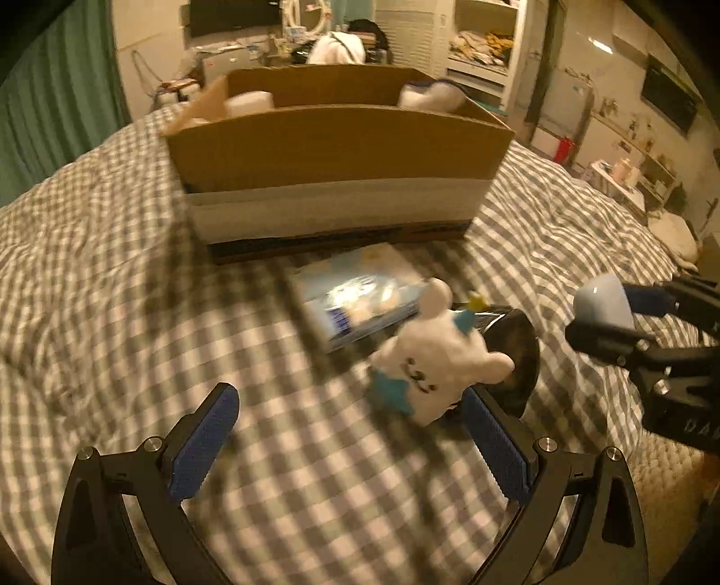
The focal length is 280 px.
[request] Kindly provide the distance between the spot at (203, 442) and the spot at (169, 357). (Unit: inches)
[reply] 3.1in
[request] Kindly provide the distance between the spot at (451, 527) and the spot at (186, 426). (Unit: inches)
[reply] 5.5in
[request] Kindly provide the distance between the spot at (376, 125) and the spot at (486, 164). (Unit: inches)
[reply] 3.4in
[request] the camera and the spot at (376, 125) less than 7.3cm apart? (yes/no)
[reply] No
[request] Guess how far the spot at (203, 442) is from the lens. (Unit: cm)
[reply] 7.5cm
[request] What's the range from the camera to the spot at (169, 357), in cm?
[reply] 13.0cm
